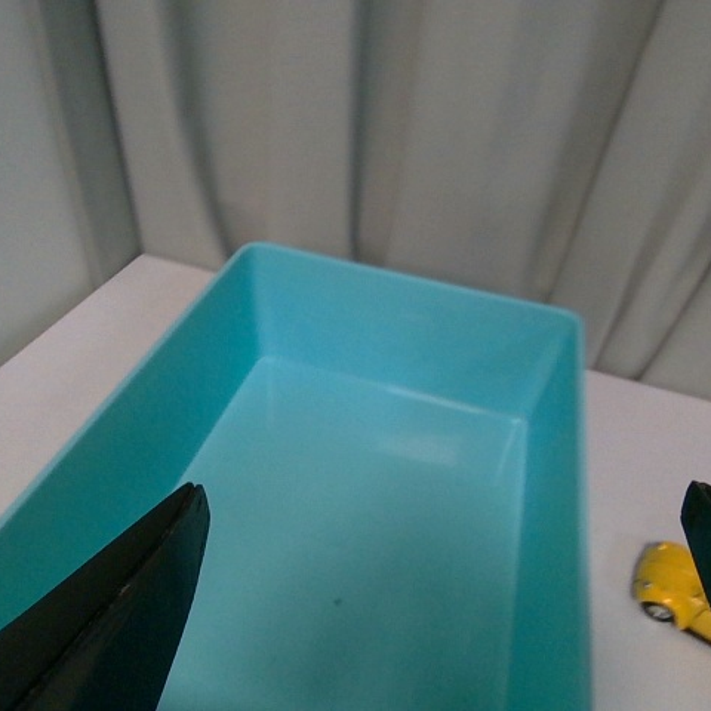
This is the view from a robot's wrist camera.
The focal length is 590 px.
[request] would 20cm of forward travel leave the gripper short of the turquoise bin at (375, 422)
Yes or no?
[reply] yes
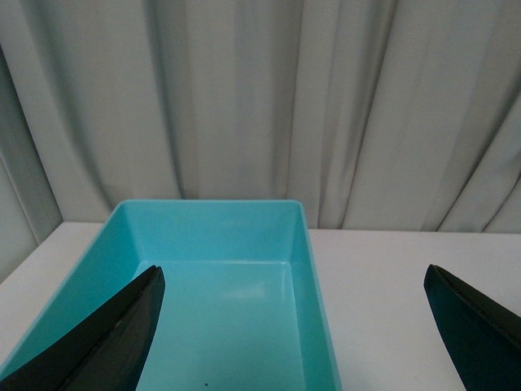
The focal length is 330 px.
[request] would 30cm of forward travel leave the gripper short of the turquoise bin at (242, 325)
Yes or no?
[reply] no
